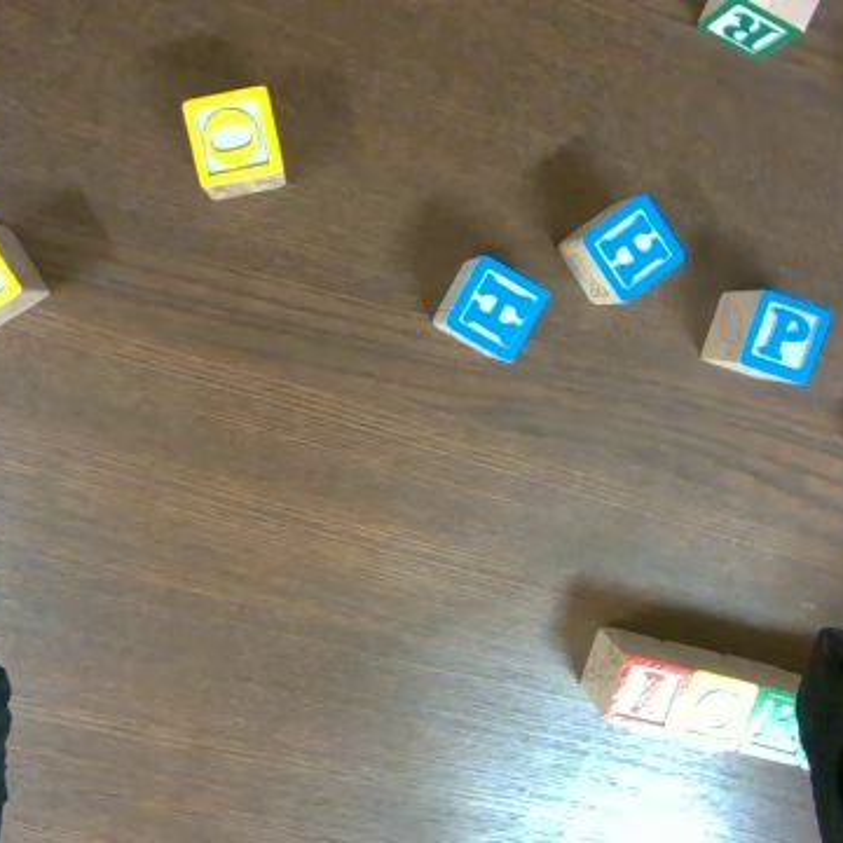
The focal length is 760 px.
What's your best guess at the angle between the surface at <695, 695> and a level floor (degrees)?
Approx. 2°.
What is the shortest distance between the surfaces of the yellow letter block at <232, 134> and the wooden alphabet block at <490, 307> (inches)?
Approx. 2.8 inches.
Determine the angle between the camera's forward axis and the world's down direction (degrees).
Approx. 11°.
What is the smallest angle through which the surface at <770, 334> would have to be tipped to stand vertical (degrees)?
Approx. 89°.
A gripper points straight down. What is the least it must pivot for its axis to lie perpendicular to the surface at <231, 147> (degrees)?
Approx. 2°.
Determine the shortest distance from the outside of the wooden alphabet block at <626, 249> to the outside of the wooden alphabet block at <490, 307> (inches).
Approx. 0.7 inches.
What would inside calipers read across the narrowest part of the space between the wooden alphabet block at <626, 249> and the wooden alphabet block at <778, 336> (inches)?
Approx. 1.3 inches.
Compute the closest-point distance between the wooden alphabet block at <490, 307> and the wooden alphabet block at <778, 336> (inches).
Approx. 3.0 inches.
